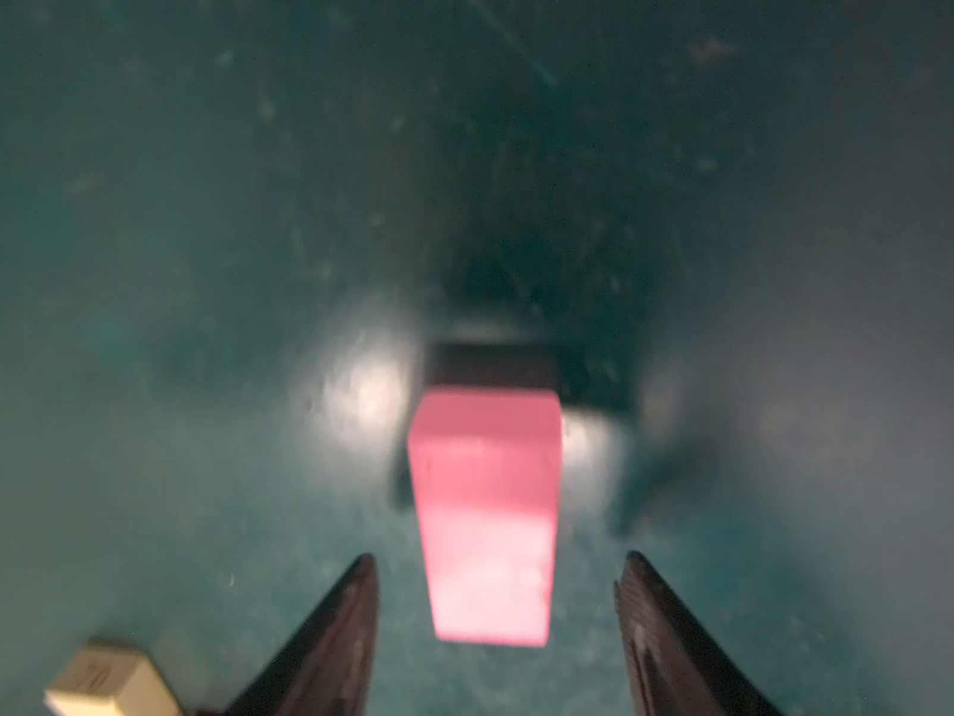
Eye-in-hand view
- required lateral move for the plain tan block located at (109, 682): left
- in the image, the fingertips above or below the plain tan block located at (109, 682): above
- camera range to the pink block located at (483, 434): 7.1 centimeters
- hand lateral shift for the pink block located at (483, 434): 0.1 centimeters to the left
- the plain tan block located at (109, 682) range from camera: 14.4 centimeters
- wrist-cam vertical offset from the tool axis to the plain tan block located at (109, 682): 7.5 centimeters down
